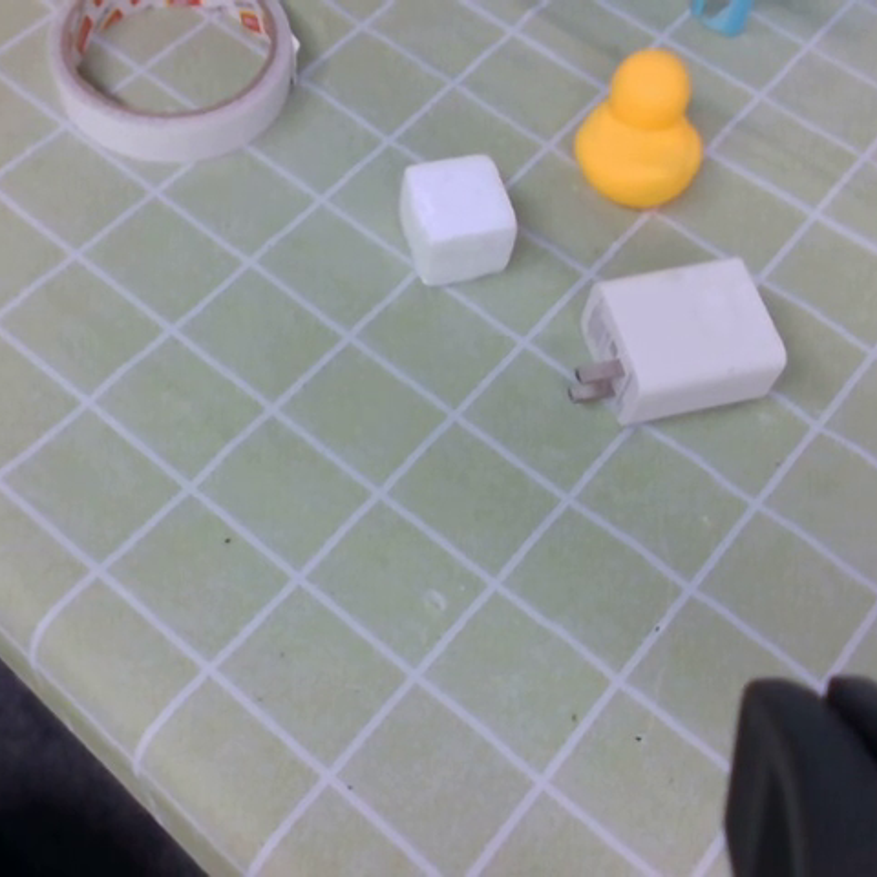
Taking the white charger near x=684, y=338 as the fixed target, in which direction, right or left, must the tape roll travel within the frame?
Right
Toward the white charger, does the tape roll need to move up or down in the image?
Down
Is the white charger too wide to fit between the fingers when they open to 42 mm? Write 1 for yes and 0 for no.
1
